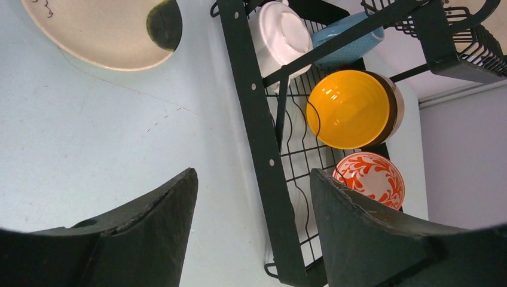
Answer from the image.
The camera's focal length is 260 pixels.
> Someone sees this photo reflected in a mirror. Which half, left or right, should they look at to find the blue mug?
Left
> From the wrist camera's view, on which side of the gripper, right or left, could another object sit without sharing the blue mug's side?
Left
